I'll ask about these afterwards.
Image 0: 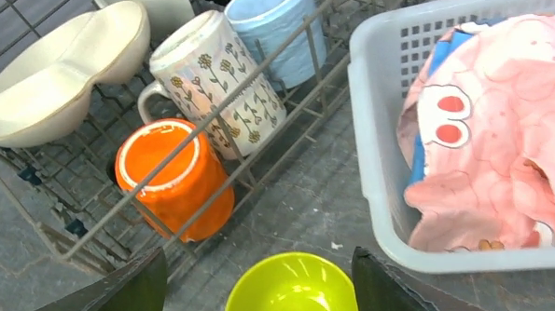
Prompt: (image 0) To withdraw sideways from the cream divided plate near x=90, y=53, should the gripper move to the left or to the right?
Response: right

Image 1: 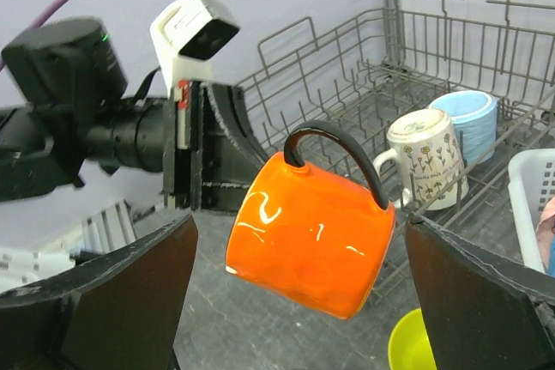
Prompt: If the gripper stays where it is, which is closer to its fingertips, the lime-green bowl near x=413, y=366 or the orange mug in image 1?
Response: the orange mug

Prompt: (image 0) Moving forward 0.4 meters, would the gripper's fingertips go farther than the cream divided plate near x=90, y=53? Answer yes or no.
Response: yes

